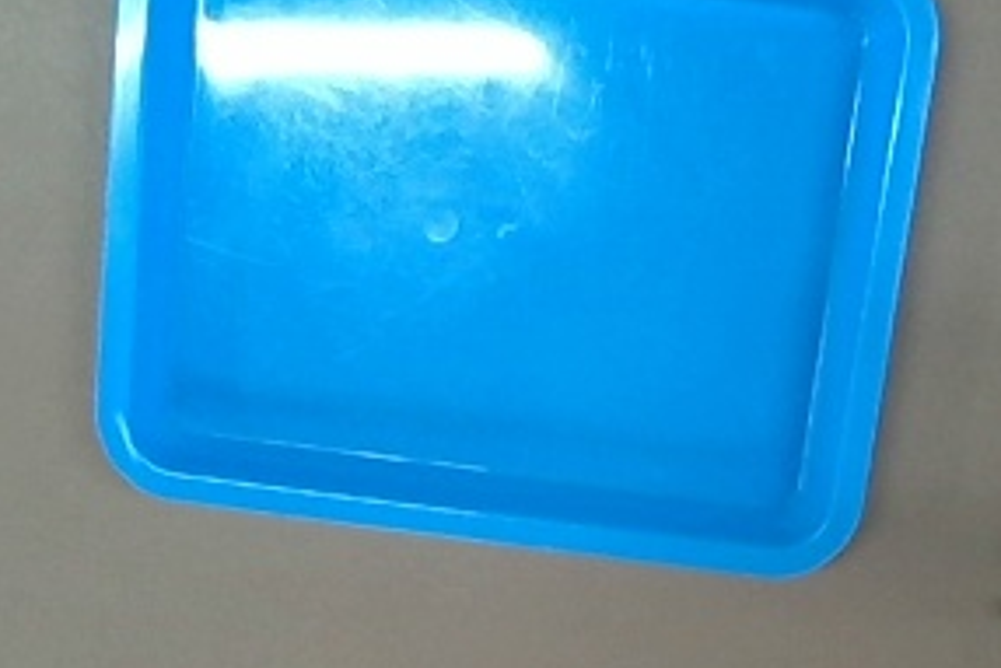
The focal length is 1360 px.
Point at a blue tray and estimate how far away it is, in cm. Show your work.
Pixel: (509, 204)
Edge pixels: (110, 174), (898, 270)
Size in pixels = √((898 - 110)² + (270 - 174)²) = 794 px
Actual size ≈ 33.2 cm
Depth = focal length · actual size / size in pixels = 1360 · 33.2 / 794 = 56.9 cm
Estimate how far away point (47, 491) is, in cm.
62.0
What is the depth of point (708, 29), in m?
0.570
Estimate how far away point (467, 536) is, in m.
0.589
